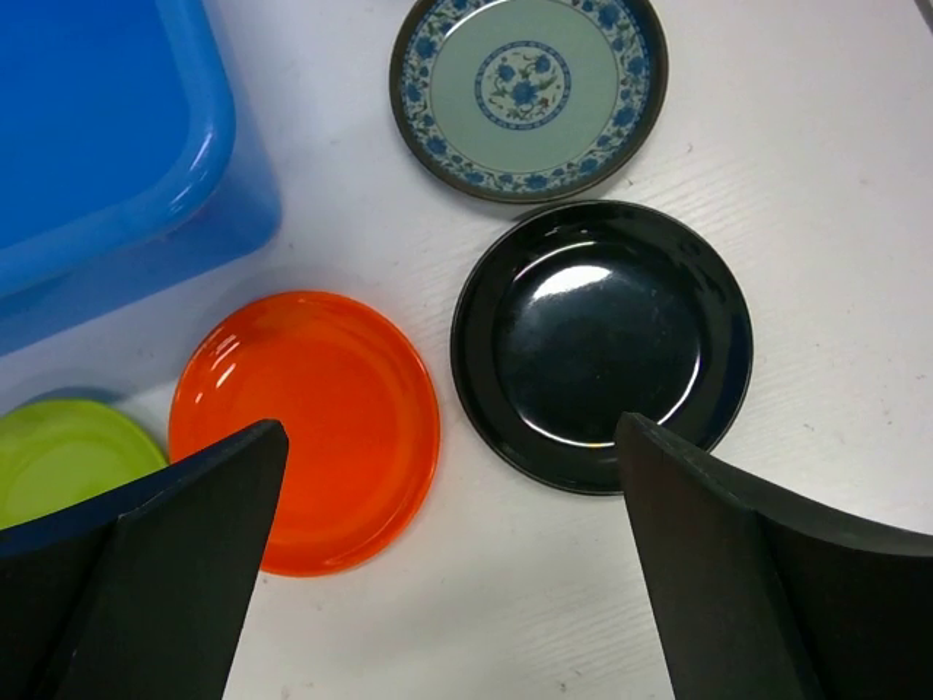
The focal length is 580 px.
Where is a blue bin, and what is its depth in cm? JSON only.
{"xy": [124, 207], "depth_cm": 21.1}
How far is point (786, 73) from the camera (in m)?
0.311
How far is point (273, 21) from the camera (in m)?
0.351
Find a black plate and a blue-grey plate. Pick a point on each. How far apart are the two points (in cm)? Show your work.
Black plate: at (601, 312), depth ≈ 30.3 cm
Blue-grey plate: at (526, 101), depth ≈ 32.3 cm
Difference across the image ≈ 12.6 cm
Depth difference = 32.3 - 30.3 = 2.0 cm
Total distance = √(difference across the image² + depth difference²) = √(12.6² + 2.0²) = 12.8 cm
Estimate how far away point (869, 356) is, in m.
0.292
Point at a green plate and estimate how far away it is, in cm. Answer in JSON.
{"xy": [69, 451], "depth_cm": 33.1}
